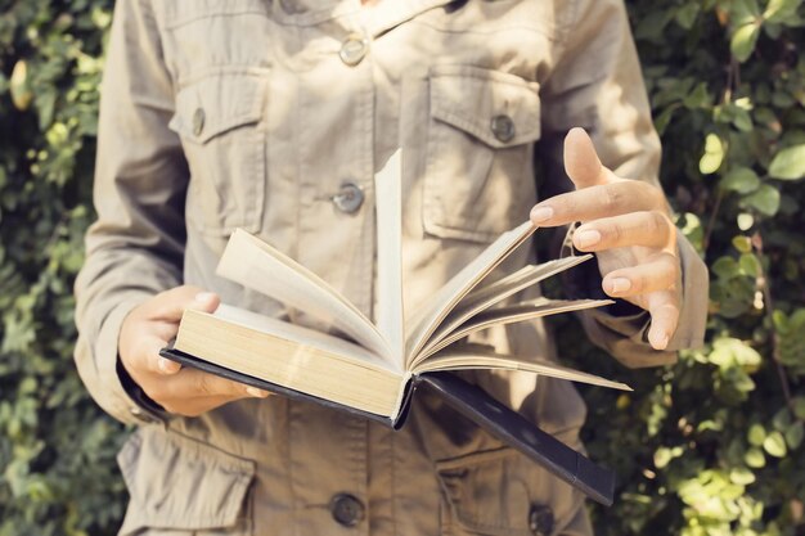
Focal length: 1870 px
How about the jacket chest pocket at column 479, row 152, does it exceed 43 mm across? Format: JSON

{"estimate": true}

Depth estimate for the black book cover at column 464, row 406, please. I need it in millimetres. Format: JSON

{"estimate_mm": 1152}

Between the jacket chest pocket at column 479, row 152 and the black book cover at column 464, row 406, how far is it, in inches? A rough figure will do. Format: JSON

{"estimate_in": 10}

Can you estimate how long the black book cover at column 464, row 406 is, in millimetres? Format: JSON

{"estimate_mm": 291}

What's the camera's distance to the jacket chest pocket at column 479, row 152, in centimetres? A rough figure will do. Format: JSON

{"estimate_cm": 133}

